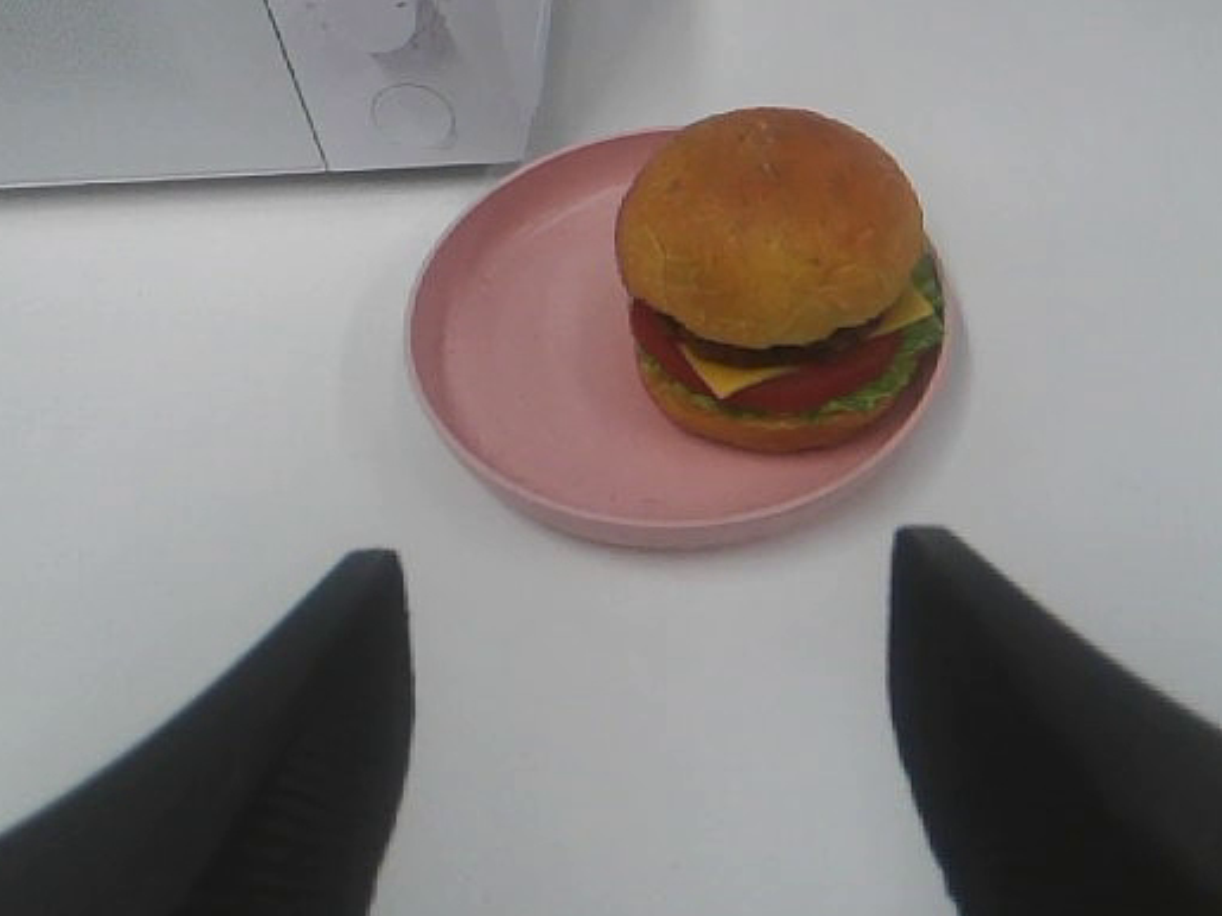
> If you spun the picture half a turn, which of the round button at (x=416, y=117) or the burger would sit higher in the frame?
the burger
> To list the burger ahead of the round button at (x=416, y=117) when naming things across the image from one edge to the other, which edge, left or right, do you begin at?
right
> To lose sight of the round button at (x=416, y=117) as quickly as possible by panning, which way should the camera go, left or right?
right
> Suppose the picture is drawn on a screen starting at its bottom row. Which shows up first, the round button at (x=416, y=117) or the burger?
the burger
